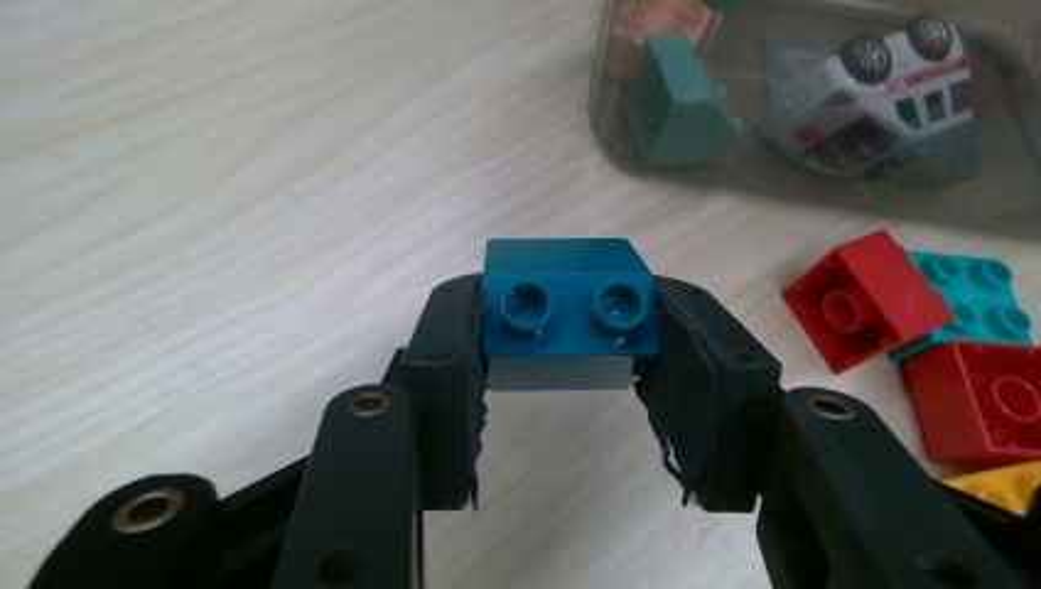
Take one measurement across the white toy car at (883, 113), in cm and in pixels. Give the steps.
Physical span ≈ 4.5 cm
Opposite edges: (837, 51), (916, 158)
Apparent span = √((916 − 837)² + (158 − 51)²) = 133 px
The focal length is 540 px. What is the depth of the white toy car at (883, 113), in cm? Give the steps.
Distance from the camera = focal length × physical span ÷ apparent span = 540 × 4.5 ÷ 133 = 18.3 cm
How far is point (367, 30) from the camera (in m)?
0.223
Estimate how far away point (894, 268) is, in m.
0.152
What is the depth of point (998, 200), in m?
0.193
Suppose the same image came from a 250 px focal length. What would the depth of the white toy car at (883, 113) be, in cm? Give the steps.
Distance from the camera = focal length × physical span ÷ apparent span = 250 × 4.5 ÷ 133 = 8.5 cm
